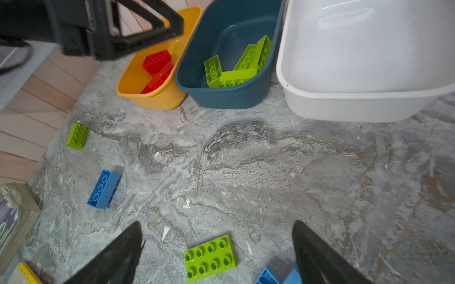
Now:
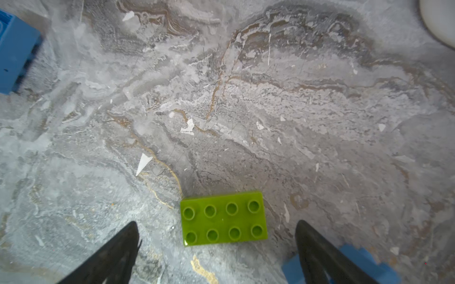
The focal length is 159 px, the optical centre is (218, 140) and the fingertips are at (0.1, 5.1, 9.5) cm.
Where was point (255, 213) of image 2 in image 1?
[223, 249]
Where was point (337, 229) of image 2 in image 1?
[284, 253]
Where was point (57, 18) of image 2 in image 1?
[127, 165]
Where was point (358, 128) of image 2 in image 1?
[279, 179]
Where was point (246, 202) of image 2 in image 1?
[217, 242]
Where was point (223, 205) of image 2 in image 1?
[205, 248]
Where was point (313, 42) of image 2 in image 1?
[242, 139]
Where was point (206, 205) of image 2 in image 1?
[196, 250]
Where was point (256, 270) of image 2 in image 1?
out of view
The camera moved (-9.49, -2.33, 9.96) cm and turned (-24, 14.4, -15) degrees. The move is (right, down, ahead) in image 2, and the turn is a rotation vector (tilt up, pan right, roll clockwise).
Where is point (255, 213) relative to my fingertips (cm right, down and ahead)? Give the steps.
In image 1: (223, 249)
Lens distortion: small
Corrected for the turn = (223, 249) rotated by (24, -14.4, 15) degrees = (168, 165)
Parallax in x = 168 - 255 = -87 px
Pixels from centre = 168 - 218 = -50 px
Depth = (focal length · move right - pixels from centre · move ahead) / parallax = (159 · (-9.49) - (-50) · 9.96) / (-87) = (-1508.91 - (-498)) / (-87) = -1010.91 / (-87) = 11.6 cm
Right of the camera ≈ 2.7 cm
Down from the camera ≈ 5.0 cm
From the fingertips = (right, down, depth) - fingertips = (2.7, 5.0, 11.6) - (0.1, 5.1, 9.5) = (2.6, -0.1, 2.1) cm
If I closed now, would that point be between the fingertips? no
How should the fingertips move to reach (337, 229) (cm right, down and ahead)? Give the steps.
In image 1: (284, 253)
Lens distortion: small
Corrected for the turn = (284, 253) rotated by (24, -14.4, 15) degrees = (217, 175)
Parallax in x = 217 - 337 = -120 px
Pixels from centre = 217 - 218 = -1 px
Depth = (focal length · move right - pixels from centre · move ahead) / parallax = (159 · (-9.49) - (-1) · 9.96) / (-120) = (-1508.91 - (-9.96)) / (-120) = -1498.95 / (-120) = 12.5 cm
Right of the camera ≈ 9.4 cm
Down from the camera ≈ 6.6 cm
From the fingertips = (right, down, depth) - fingertips = (9.4, 6.6, 12.5) - (0.1, 5.1, 9.5) = (9.3, 1.5, 3.0) cm
If I closed now, would that point be between the fingertips? no
